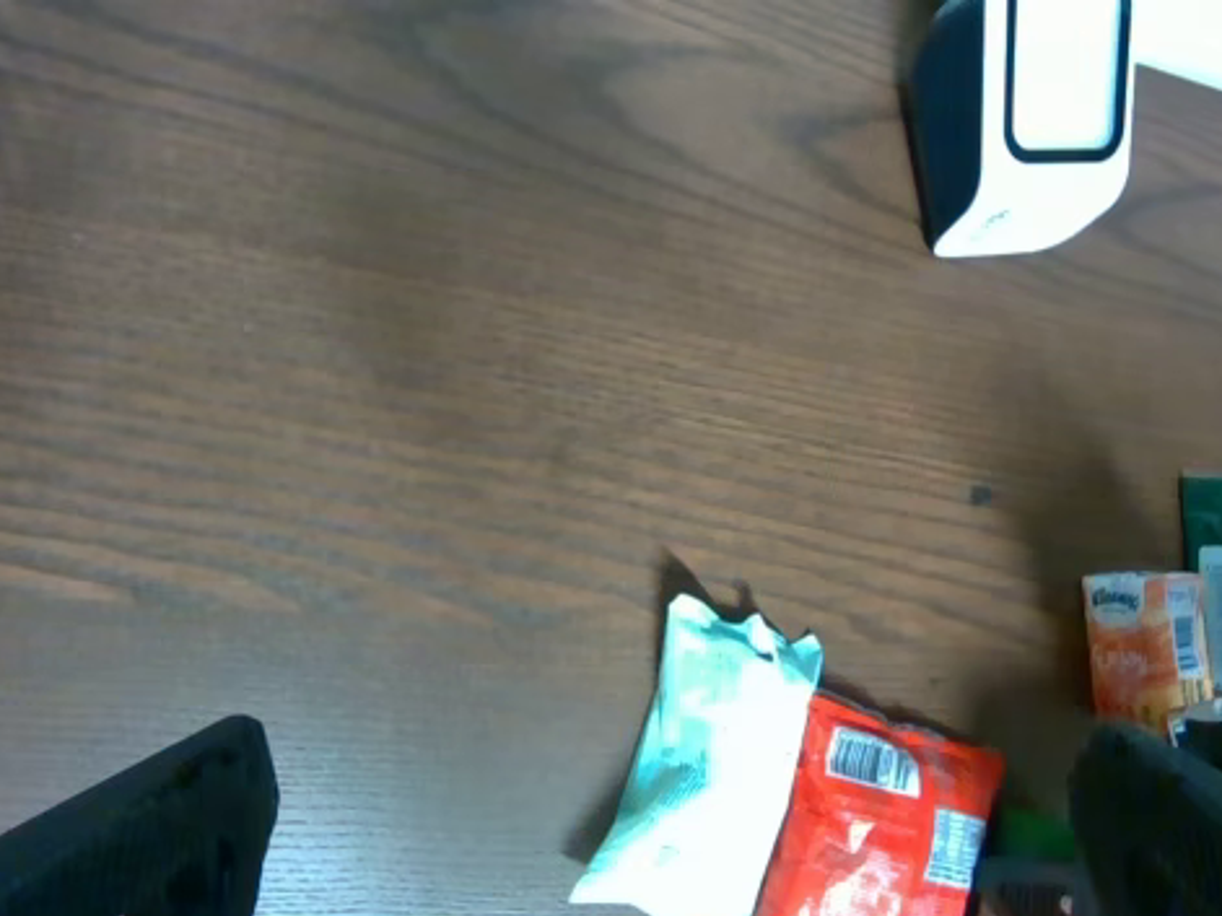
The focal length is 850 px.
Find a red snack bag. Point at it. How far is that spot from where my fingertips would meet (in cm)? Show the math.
Where the fingertips would meet: at (656, 765), depth ≈ 9.5 cm
Red snack bag: at (893, 792), depth ≈ 36.2 cm
Ahead = object depth − fingertip depth = 36.2 − 9.5 = 26.7 cm
Right of the fingertips ≈ 9.9 cm
Down from the fingertips ≈ 10.6 cm
Total distance = √(ahead² + right² + down²) = √(26.7² + 9.9² + 10.6²) = 30.4 cm
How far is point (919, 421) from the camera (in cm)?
42.7
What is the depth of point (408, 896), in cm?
32.6
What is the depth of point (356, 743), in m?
0.328
